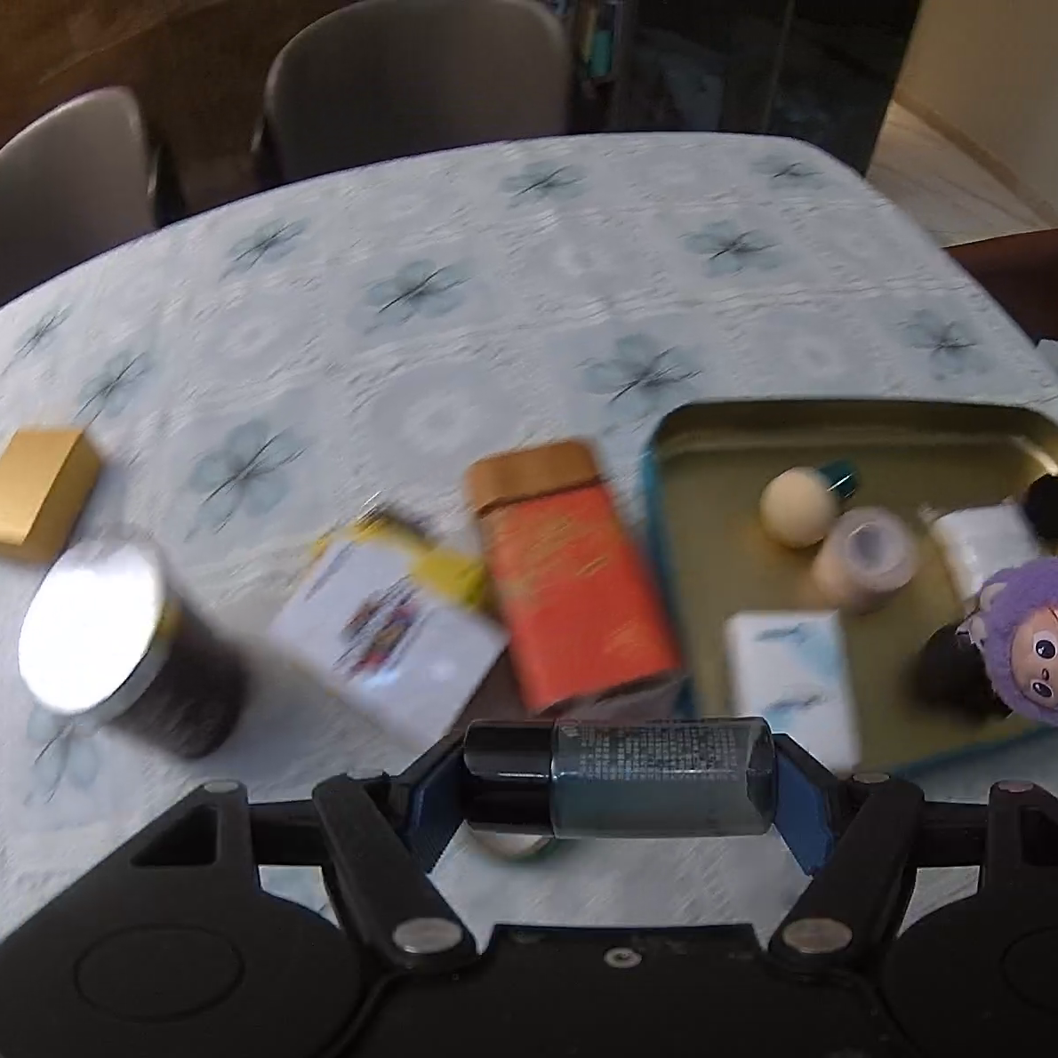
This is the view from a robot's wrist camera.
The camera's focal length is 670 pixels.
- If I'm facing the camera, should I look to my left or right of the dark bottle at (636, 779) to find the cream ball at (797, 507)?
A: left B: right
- A: left
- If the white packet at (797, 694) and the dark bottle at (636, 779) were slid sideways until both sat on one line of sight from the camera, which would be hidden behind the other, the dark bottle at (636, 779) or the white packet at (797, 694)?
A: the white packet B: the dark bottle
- A: the white packet
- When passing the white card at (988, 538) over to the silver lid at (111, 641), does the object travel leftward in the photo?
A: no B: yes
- B: yes
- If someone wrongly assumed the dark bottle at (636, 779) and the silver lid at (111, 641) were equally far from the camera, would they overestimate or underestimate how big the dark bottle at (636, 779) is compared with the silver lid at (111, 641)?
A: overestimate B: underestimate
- A: overestimate
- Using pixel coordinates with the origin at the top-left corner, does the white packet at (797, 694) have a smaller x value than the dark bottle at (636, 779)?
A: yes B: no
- B: no
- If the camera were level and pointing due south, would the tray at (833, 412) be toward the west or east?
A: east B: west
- B: west
